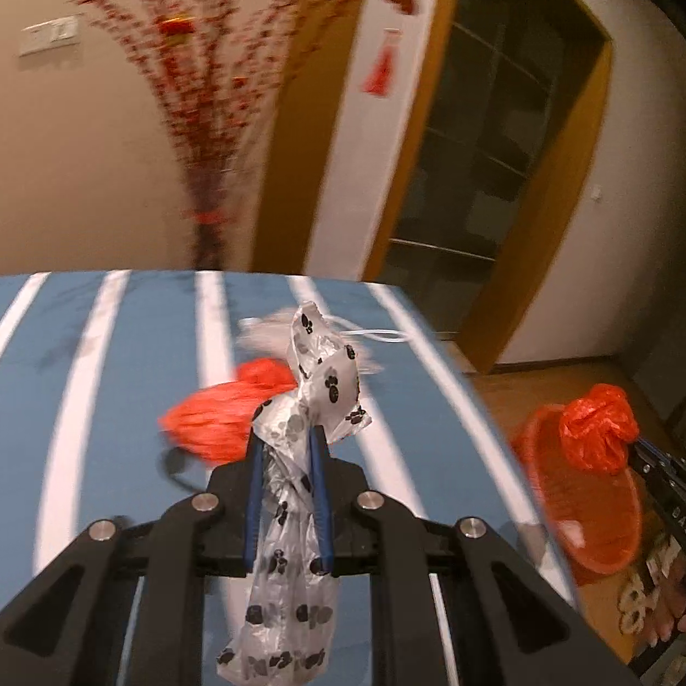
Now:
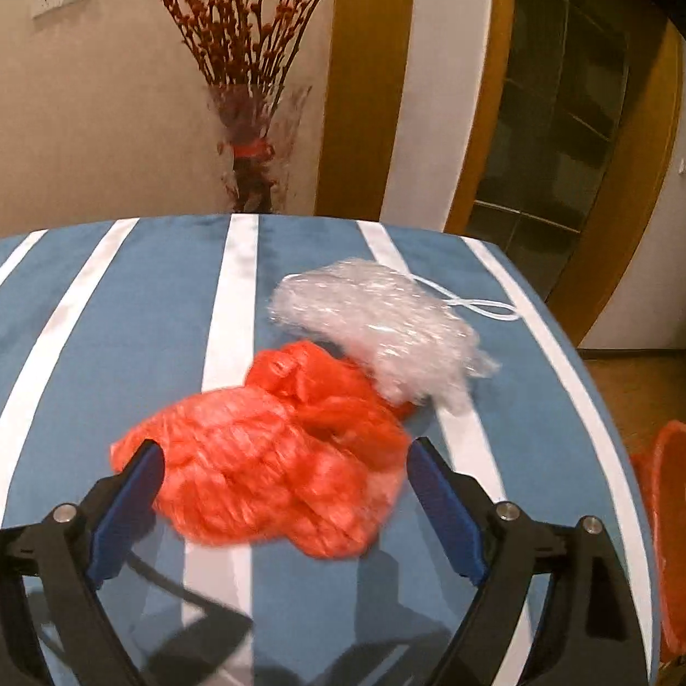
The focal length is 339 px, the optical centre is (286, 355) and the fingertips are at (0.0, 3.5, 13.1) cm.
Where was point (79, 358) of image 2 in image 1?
[113, 374]
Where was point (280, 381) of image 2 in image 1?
[256, 378]
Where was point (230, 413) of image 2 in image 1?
[233, 394]
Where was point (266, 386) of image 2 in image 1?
[249, 381]
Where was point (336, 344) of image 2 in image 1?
[284, 360]
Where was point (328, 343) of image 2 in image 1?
[279, 359]
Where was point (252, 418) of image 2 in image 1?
[245, 397]
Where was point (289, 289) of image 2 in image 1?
[253, 329]
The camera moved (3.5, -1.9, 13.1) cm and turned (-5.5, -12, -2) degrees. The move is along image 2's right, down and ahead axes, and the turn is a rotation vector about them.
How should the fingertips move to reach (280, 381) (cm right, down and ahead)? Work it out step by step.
In image 1: (256, 378)
Lens distortion: small
Corrected for the turn = (256, 378) rotated by (5.5, 12, 2) degrees = (327, 346)
Shift in x = 327 - 280 = 47 px
Pixels from centre = 327 - 286 = 41 px
Depth = (focal length · move right - pixels from centre · move ahead) / shift = (339 · 3.5 - 41 · 13.1) / 47 = (1186.5 - 537.1) / 47 = 649.4 / 47 = 13.8 cm
Right of the camera = (x - centre x) · depth / focal length = (280 - 286) · 13.8 / 339 = -0.2 cm
Down from the camera = (y - centre y) · depth / focal length = (381 - 355) · 13.8 / 339 = 1.1 cm
Offset = (right, down, depth) - fingertips = (-0.2, 1.1, 13.8) - (0.0, 3.5, 13.1) = (-0.2, -2.4, 0.7) cm
Would closing now pinch that exact spot? no
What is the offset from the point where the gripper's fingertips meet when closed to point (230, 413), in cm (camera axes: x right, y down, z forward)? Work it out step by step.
In image 1: (233, 394)
Lens distortion: small
Corrected for the turn = (233, 394) rotated by (5.5, 12, 2) degrees = (304, 360)
Shift in x = 304 - 230 = 74 px
Pixels from centre = 304 - 286 = 18 px
Depth = (focal length · move right - pixels from centre · move ahead) / shift = (339 · 3.5 - 18 · 13.1) / 74 = (1186.5 - 235.8) / 74 = 950.7 / 74 = 12.8 cm
Right of the camera = (x - centre x) · depth / focal length = (230 - 286) · 12.8 / 339 = -2.1 cm
Down from the camera = (y - centre y) · depth / focal length = (413 - 355) · 12.8 / 339 = 2.2 cm
Offset = (right, down, depth) - fingertips = (-2.1, 2.2, 12.8) - (0.0, 3.5, 13.1) = (-2.1, -1.3, -0.3) cm
Would closing now pinch that exact spot? maybe
